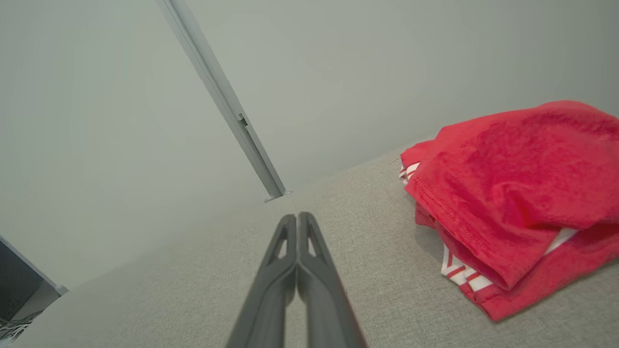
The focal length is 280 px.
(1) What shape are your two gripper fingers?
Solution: Long and tapered
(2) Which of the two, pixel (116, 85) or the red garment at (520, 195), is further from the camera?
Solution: Probably pixel (116, 85).
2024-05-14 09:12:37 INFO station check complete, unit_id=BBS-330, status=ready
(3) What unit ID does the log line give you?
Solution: BBS-330
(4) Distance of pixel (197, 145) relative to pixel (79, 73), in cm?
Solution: Estimated: 35.6 cm.
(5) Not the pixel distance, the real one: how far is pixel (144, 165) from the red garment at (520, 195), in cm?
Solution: Close to 90.6 cm.
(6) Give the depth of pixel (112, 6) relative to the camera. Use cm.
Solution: Approximately 65.8 cm.
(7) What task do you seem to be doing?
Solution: I seem to be handling or folding a piece of fabric.
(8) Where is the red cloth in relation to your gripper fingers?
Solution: The red cloth is lying on the grey surface to the right of the gripper fingers.
